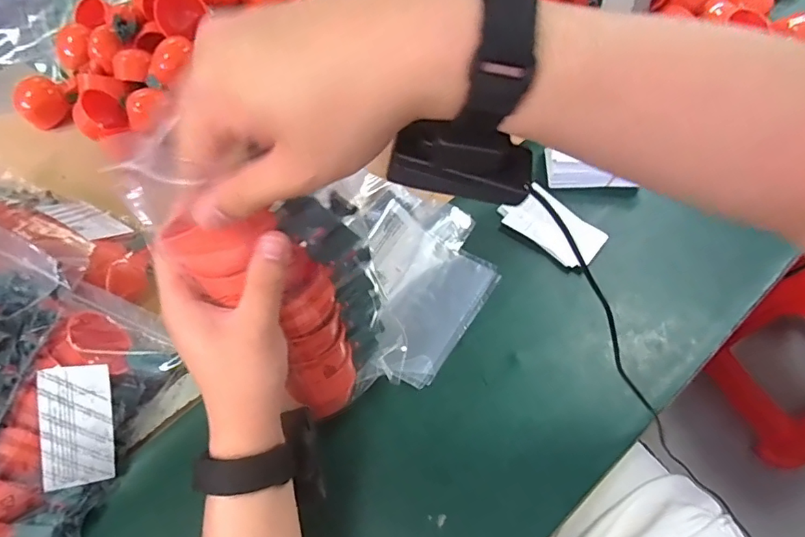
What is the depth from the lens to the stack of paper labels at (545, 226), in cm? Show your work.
Edges: (502, 205), (587, 264)
Actual span parallel to the image plane ≈ 11.0 cm
Span in the image = sqrt((587 - 502)^2 + (264 - 205)^2) = 103 px
Focal length ≈ 500 px
Depth = focal length * actual span / span in the image = 500 * 11.0 / 103 = 53.4 cm
